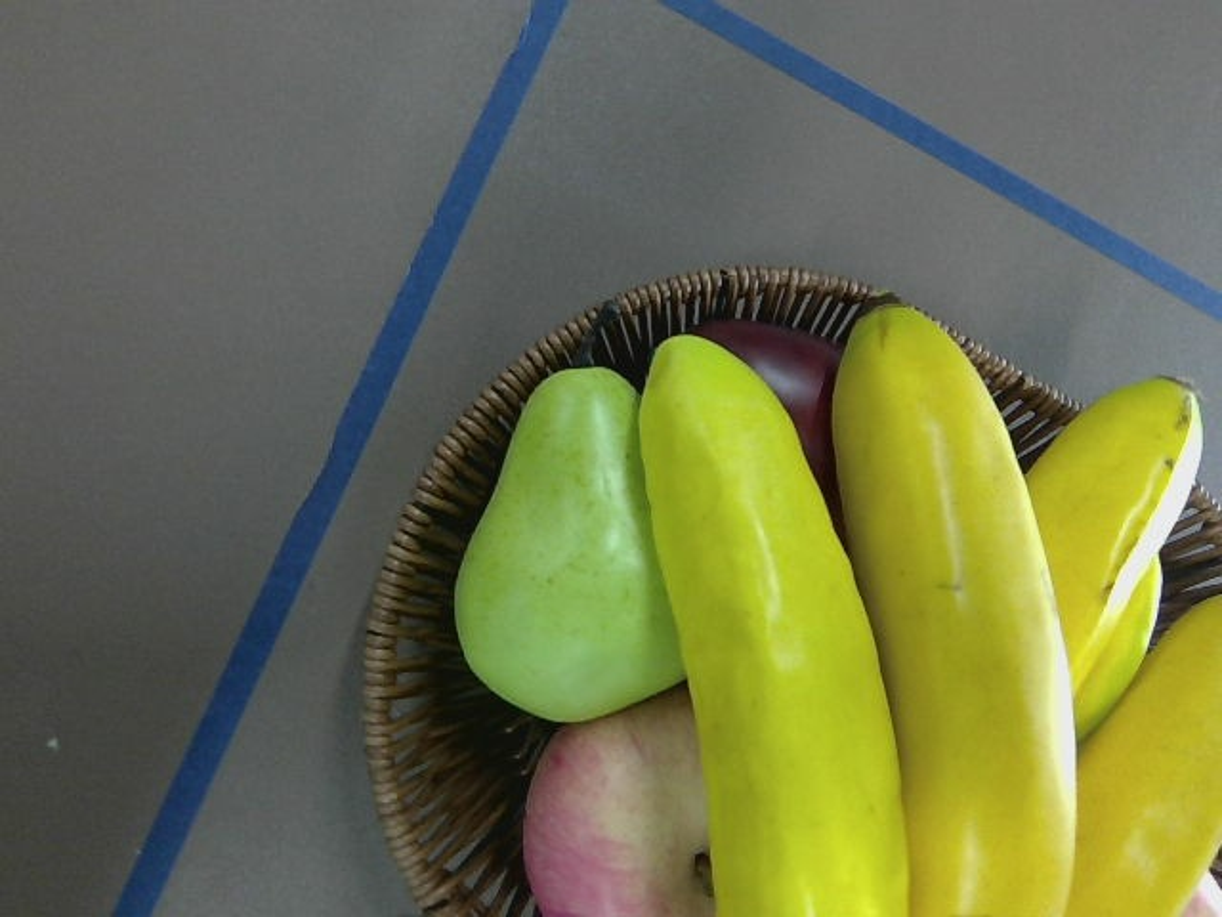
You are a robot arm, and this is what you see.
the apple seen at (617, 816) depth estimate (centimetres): 21.2
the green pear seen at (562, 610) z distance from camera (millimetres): 210
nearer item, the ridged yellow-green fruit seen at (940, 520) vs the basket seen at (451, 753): ridged yellow-green fruit
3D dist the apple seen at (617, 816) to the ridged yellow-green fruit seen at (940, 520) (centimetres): 10.3
